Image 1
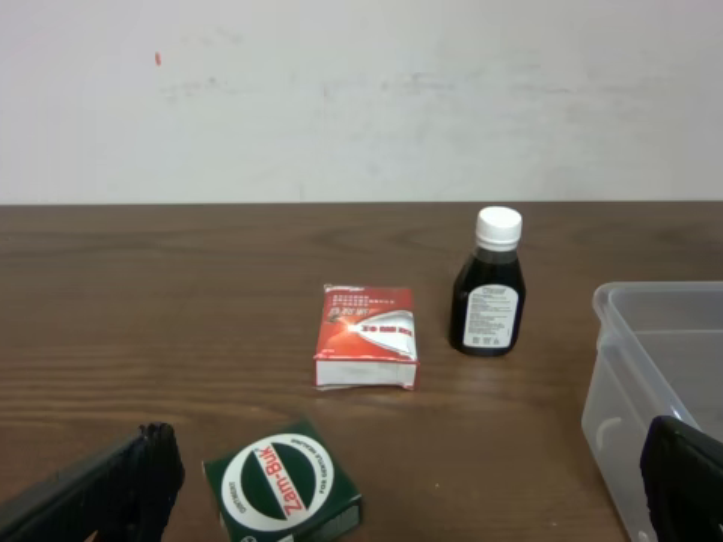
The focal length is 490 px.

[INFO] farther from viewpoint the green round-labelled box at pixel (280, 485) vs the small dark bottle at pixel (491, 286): The small dark bottle
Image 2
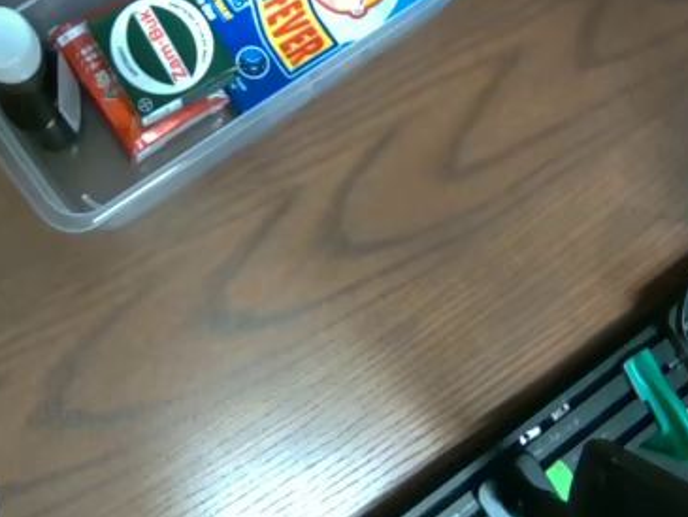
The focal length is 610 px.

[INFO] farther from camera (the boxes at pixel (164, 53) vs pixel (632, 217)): Pixel (632, 217)
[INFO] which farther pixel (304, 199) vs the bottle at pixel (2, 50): Pixel (304, 199)
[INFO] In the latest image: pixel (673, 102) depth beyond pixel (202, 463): 5 inches
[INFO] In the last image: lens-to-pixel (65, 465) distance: 14 inches
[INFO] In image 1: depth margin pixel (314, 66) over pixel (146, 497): 18 inches
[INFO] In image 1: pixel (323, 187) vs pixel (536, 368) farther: Pixel (323, 187)
